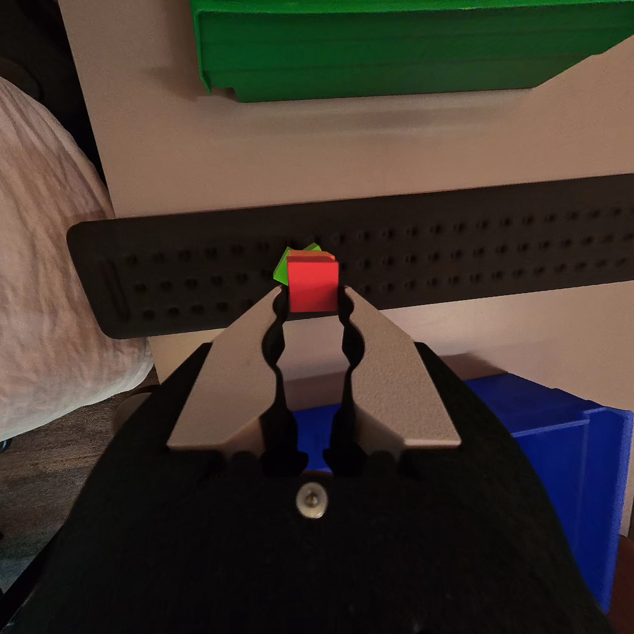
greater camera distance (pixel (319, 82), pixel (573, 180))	pixel (573, 180)
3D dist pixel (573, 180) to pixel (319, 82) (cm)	23
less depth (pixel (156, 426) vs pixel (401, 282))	pixel (156, 426)
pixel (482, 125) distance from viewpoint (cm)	24
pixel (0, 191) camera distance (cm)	19
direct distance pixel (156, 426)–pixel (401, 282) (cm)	22
